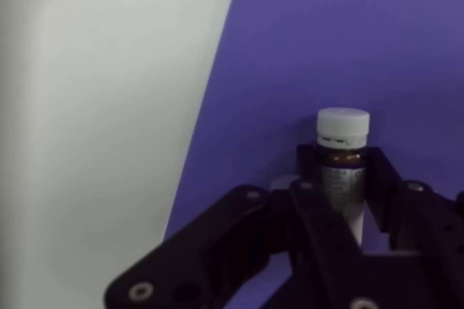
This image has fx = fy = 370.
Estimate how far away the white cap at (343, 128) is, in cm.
15.4
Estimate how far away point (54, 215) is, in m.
0.201
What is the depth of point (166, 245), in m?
0.095
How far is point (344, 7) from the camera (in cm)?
16.4
